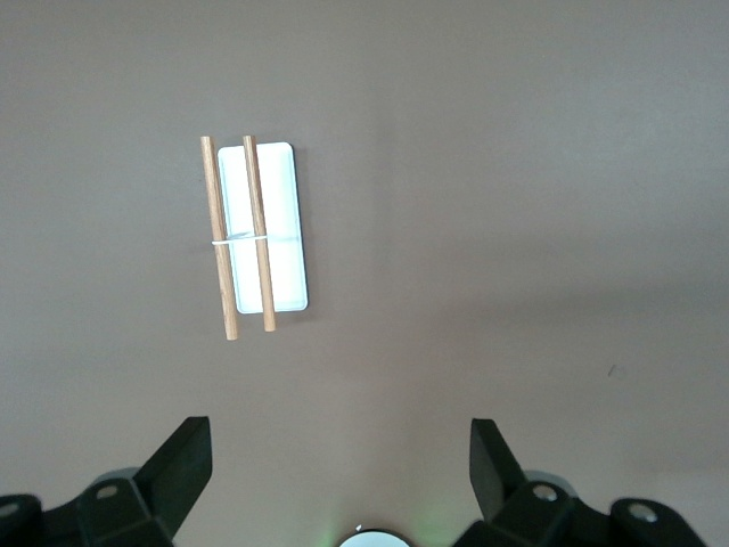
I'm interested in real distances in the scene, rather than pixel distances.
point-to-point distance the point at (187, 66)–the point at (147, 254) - 275 mm
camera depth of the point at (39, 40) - 614 mm
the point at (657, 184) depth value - 607 mm
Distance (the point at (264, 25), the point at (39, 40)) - 320 mm
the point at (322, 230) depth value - 639 mm
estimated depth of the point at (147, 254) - 657 mm
